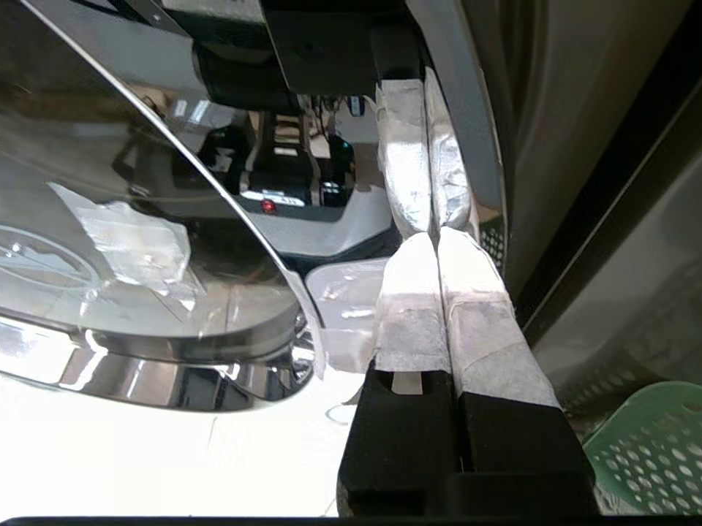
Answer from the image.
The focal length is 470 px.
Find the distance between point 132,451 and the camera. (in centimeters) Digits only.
74.1

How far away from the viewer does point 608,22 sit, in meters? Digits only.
0.188

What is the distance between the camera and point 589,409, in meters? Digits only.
0.493

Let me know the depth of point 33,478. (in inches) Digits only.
28.8

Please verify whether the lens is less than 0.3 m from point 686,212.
yes

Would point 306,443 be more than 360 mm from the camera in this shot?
yes

